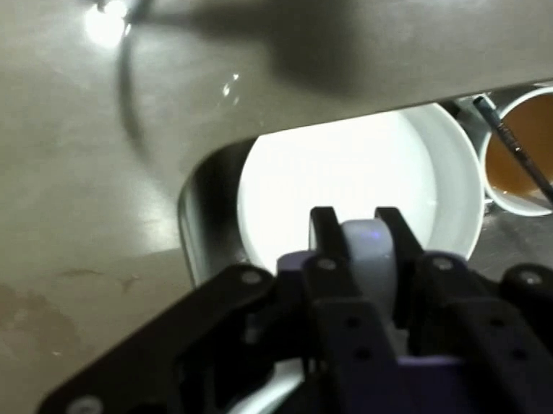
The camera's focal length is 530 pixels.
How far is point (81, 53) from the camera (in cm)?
20.1
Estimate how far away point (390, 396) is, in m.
0.077
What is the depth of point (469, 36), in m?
0.206
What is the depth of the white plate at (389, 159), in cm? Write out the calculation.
True span ≈ 15.9 cm
Opposite edges: (238, 195), (480, 178)
Apparent span = √((480 − 238)² + (195 − 178)²) = 243 px
Distance from the camera = focal length × true span / apparent span = 530 × 15.9 / 243 = 34.7 cm
